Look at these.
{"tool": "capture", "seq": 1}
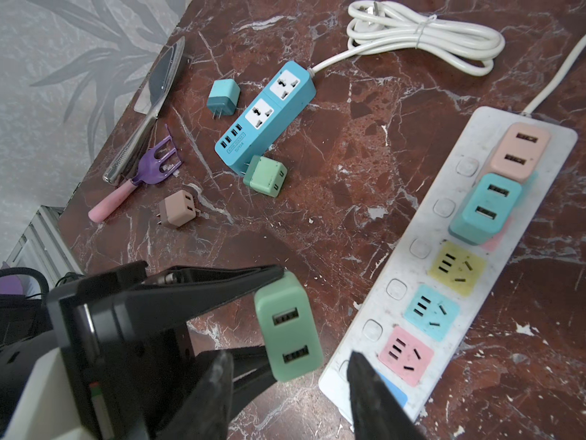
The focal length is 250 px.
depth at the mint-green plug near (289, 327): 118 mm
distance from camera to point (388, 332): 228 mm
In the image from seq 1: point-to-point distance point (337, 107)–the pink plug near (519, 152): 208 mm
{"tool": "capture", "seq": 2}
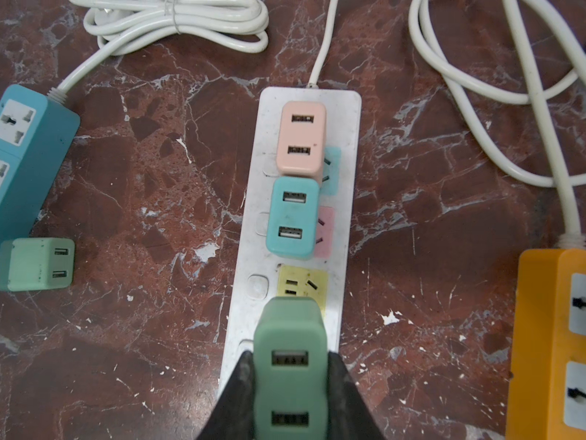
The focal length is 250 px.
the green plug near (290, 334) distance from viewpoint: 86 mm
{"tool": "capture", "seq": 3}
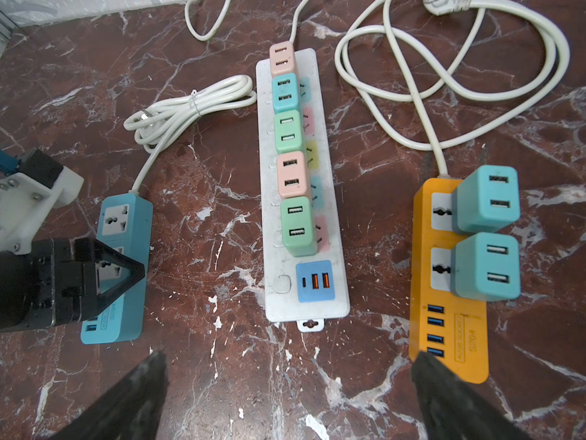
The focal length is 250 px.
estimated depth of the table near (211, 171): 327 mm
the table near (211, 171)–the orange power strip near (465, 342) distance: 315 mm
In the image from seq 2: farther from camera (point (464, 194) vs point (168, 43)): Point (168, 43)
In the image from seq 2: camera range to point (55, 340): 215 mm
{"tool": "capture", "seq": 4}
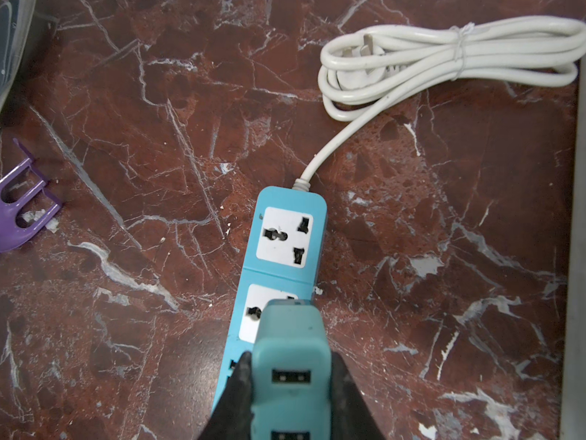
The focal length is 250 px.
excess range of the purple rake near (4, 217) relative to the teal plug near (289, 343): 152 mm
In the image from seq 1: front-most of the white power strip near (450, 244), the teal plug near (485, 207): The teal plug
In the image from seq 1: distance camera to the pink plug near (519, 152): 186 mm
